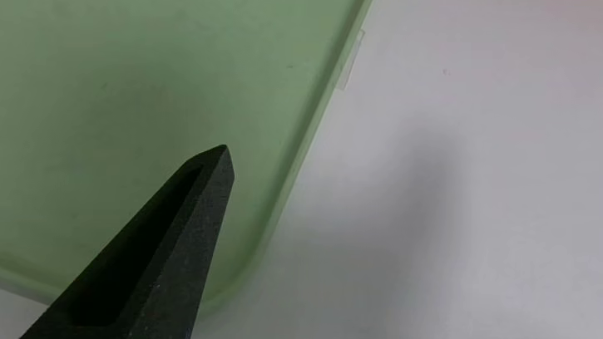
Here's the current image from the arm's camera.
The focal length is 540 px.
**Question:** What's the z-distance of point (427, 119) from the camera?
**Answer:** approximately 8.7 inches

**Question:** is point (62, 25) further away than 20 inches from cam
**Answer:** no

**Question:** What distance separates point (373, 108) from the camera?
**Answer:** approximately 8.6 inches

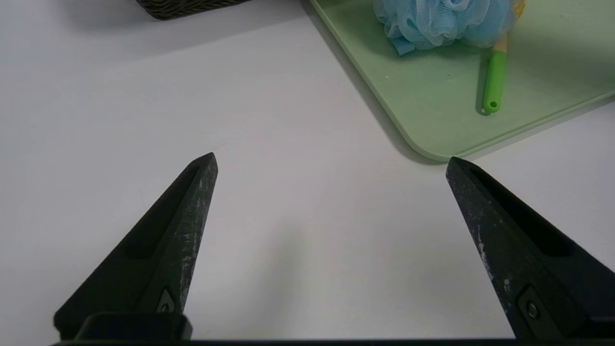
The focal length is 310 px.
**Question:** What's the z-distance of point (380, 298) from the camera?
**Answer:** approximately 8.2 inches

**Question:** is point (62, 81) further away than 8.3 inches from cam
**Answer:** yes

**Question:** What distance separates point (103, 303) from the camera?
**Answer:** approximately 2.5 inches

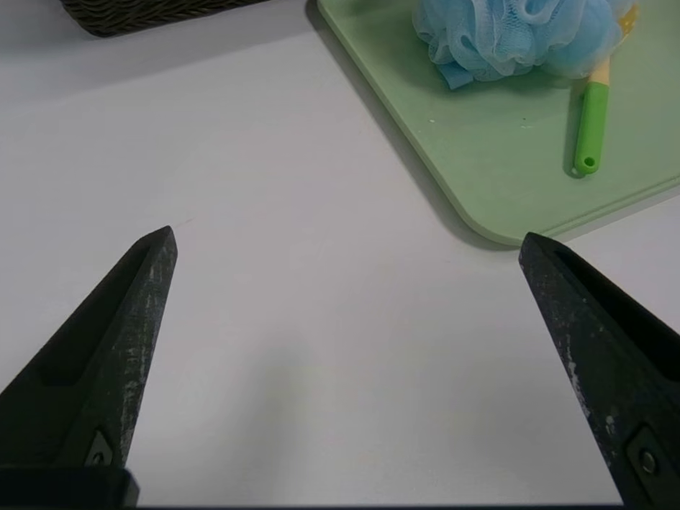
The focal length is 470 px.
**Question:** What's the z-distance of point (642, 20) from the camera?
**Answer:** approximately 14.9 inches

**Question:** is point (128, 19) further away than 5 inches from cam
**Answer:** yes

**Question:** What distance separates point (59, 362) from the camera?
**Answer:** approximately 2.9 inches

